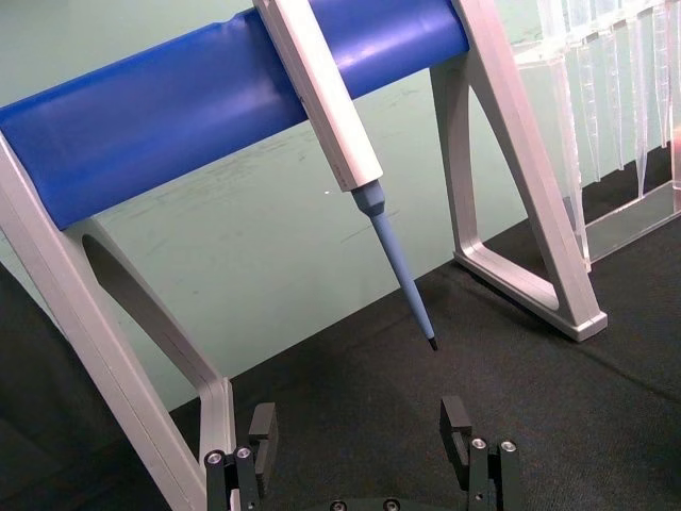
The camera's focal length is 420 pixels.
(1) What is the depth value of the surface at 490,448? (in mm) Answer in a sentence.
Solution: The depth is 146 millimetres.
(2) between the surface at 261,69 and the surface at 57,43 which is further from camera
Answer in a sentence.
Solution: The surface at 57,43 is farther.
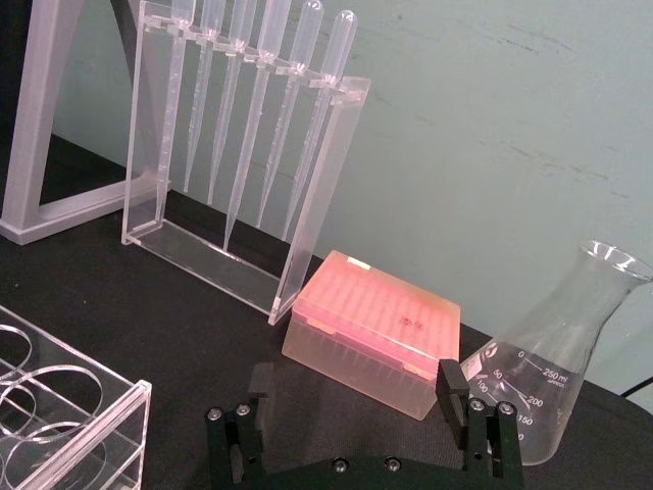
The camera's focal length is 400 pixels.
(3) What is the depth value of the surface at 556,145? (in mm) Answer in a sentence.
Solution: The depth is 581 millimetres.
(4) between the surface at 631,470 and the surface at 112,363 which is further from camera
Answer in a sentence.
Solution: The surface at 631,470 is farther.
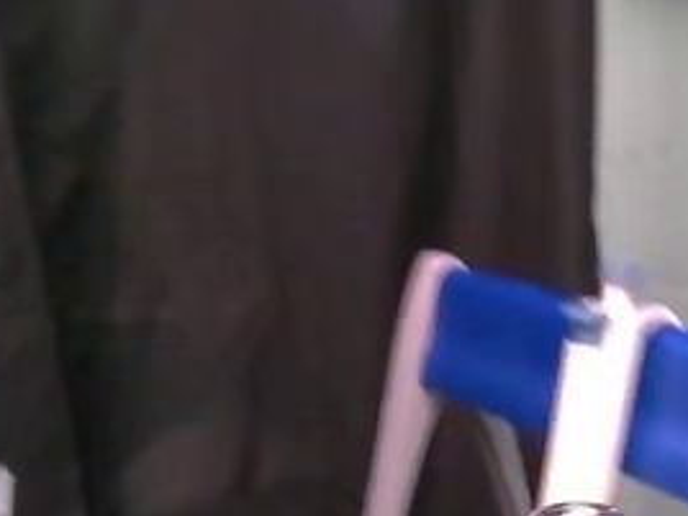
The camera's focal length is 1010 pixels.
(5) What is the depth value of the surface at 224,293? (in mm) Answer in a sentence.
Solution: The depth is 883 millimetres.
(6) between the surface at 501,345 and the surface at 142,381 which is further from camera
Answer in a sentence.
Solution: The surface at 142,381 is farther.
